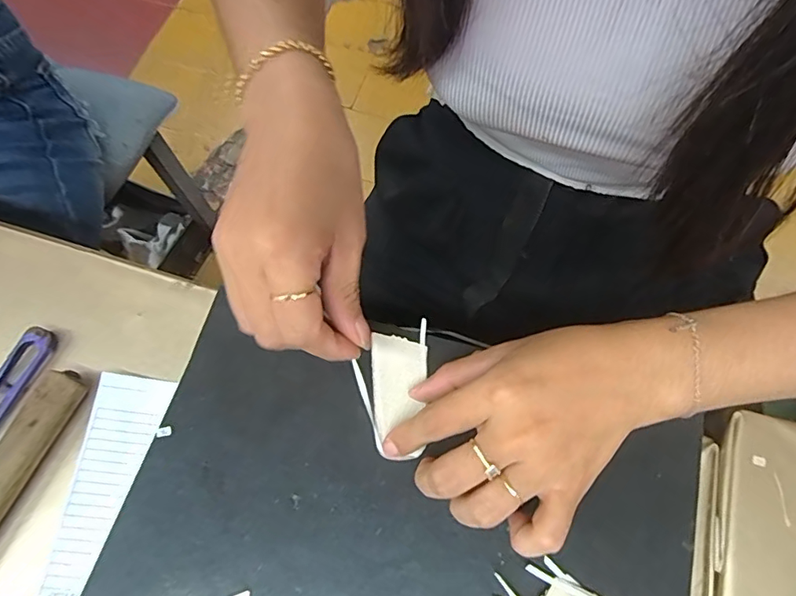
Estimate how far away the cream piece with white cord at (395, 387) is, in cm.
29.0
